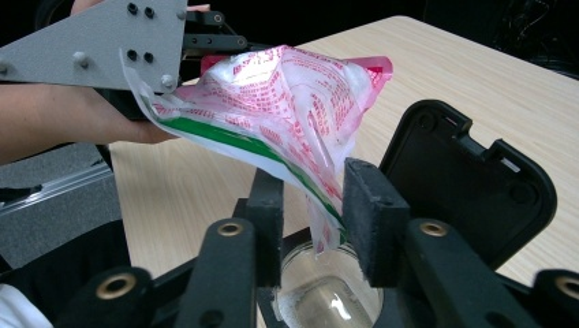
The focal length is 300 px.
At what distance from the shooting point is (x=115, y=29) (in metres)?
0.13

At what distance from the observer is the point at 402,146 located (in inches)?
6.11

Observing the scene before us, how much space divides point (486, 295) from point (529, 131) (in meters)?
0.39

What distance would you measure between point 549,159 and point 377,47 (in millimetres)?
312

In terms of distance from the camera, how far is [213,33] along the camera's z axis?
21.5 cm

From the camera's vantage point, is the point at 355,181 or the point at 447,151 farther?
the point at 447,151

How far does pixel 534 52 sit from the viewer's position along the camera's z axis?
5.124ft

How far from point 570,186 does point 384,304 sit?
27.1 cm

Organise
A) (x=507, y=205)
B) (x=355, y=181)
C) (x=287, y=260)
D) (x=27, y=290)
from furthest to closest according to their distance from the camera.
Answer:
(x=27, y=290), (x=287, y=260), (x=507, y=205), (x=355, y=181)

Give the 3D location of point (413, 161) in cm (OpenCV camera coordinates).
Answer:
(6.3, -0.1, 15.1)

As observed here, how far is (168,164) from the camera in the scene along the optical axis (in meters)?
0.35

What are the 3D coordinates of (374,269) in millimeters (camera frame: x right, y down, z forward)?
(23, 28, 79)

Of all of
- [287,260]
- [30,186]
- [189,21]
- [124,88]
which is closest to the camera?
[124,88]

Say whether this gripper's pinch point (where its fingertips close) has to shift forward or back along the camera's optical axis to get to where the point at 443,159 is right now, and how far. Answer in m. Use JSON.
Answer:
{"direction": "forward", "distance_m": 0.022}

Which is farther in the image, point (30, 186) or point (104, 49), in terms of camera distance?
point (30, 186)

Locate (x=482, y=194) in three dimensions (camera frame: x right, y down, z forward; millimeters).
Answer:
(79, 13, 120)

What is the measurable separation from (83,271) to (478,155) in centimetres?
41.2

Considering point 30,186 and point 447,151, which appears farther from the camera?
point 30,186

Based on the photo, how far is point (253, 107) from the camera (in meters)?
0.15

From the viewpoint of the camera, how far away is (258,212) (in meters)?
0.08

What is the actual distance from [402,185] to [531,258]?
17.3 cm

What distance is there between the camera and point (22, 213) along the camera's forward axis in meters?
1.14

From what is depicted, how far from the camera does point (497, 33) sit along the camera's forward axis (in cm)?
135.6

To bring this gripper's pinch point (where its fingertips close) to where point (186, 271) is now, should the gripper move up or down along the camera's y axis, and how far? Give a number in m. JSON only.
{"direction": "down", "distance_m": 0.018}

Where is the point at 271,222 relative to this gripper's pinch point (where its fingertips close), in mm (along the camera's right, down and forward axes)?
(-13, 9, -35)

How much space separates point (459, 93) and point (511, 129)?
0.277ft

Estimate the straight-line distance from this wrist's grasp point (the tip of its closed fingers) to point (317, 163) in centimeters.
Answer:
2.5
